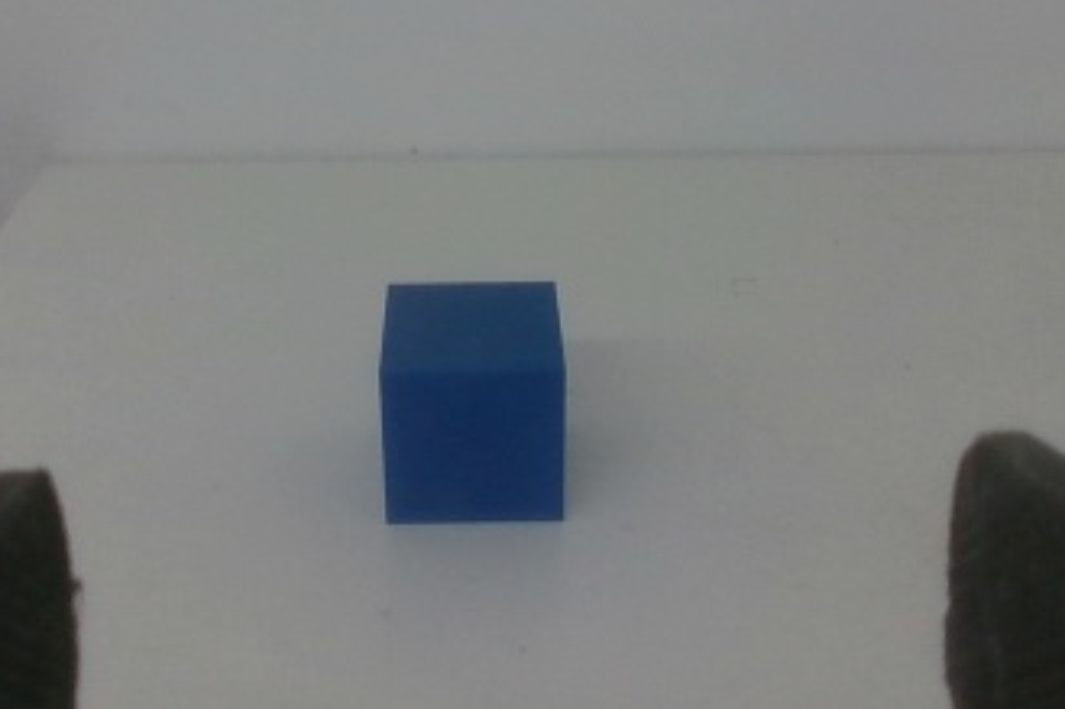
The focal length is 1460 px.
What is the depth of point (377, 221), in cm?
60.7
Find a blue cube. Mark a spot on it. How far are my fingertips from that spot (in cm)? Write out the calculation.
Where the fingertips would meet: at (524, 565), depth ≈ 11.9 cm
Blue cube: at (470, 331), depth ≈ 41.8 cm
Ahead = object depth − fingertip depth = 41.8 − 11.9 = 29.9 cm
Right of the fingertips ≈ -0.5 cm
Down from the fingertips ≈ 1.1 cm
Straight-line distance = √(ahead² + right² + down²) = √(29.9² + (-0.5)² + 1.1²) = 29.9 cm
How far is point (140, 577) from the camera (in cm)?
40.7
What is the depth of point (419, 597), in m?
0.397
